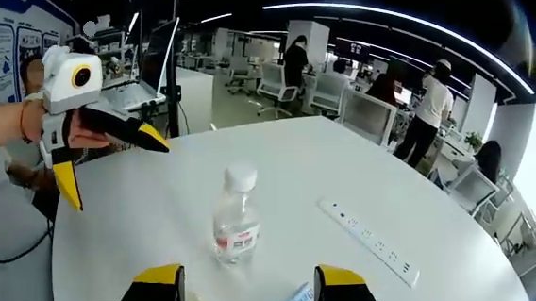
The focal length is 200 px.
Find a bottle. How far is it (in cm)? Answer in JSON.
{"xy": [235, 217], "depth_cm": 21.3}
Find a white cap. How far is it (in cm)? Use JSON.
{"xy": [241, 175], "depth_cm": 19.4}
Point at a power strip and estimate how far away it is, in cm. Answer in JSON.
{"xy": [331, 208], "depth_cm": 41.8}
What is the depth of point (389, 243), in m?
0.333
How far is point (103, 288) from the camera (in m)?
0.213
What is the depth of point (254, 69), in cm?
426.8
